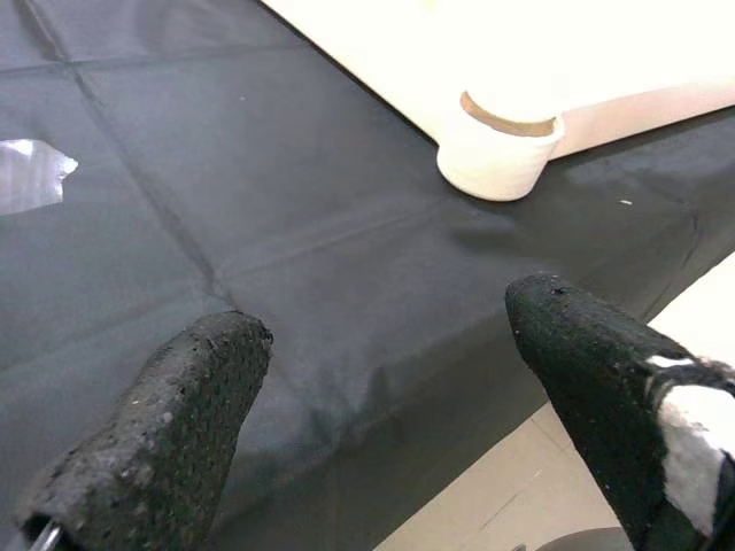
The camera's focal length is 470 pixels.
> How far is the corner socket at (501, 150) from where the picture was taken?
9.4 inches
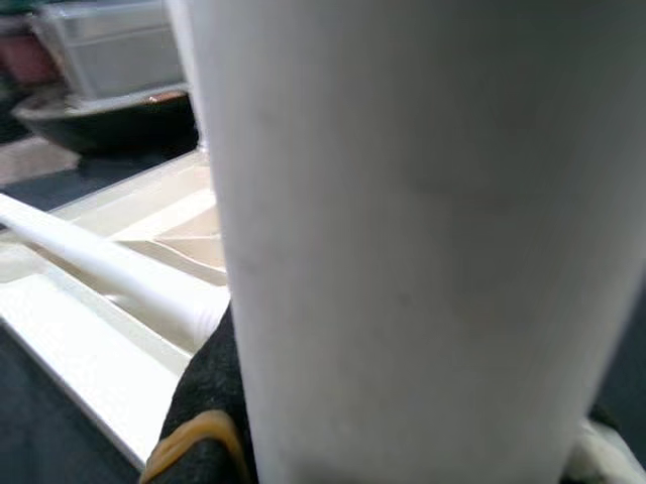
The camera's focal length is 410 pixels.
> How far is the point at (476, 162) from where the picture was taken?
1.6 inches
